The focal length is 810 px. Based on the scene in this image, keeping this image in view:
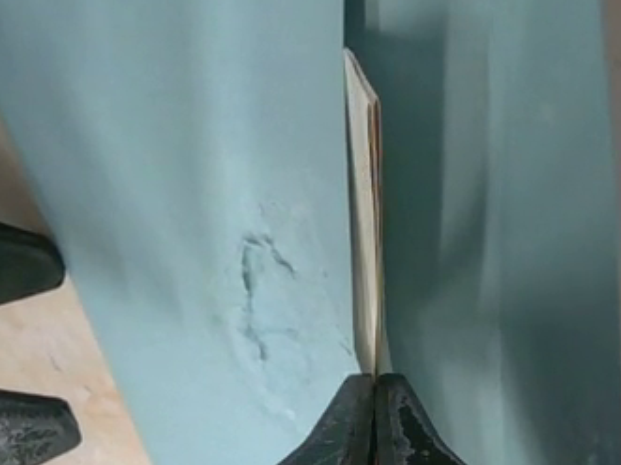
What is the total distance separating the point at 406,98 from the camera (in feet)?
0.406

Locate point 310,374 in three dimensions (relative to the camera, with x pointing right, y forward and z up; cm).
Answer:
(0.0, 17.7, -3.1)

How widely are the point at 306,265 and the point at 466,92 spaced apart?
0.173 ft

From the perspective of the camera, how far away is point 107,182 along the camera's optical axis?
174mm

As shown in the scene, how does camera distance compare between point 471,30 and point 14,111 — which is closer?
point 471,30

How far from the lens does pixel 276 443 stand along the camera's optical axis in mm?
202

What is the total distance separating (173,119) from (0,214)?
7.2 cm

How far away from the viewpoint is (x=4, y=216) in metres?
0.203

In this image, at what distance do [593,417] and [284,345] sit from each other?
2.63 inches

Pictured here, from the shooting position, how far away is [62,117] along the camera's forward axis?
0.554 feet

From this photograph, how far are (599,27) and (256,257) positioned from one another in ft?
0.272

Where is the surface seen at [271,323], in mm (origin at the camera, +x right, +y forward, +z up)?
(-8, 174, -19)

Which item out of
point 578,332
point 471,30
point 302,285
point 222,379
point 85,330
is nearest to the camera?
point 471,30

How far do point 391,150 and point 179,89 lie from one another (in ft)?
0.137

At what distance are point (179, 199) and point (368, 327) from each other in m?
0.047

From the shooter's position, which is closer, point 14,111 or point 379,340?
point 379,340

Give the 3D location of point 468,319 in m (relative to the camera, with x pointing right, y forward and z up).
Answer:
(0.029, 0.144, -0.016)

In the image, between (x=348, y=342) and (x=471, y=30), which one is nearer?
(x=471, y=30)

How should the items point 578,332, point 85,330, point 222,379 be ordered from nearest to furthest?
1. point 578,332
2. point 222,379
3. point 85,330

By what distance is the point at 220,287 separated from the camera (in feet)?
0.576

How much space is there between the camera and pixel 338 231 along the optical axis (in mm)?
148

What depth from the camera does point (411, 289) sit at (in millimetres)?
145

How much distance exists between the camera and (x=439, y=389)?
157 millimetres
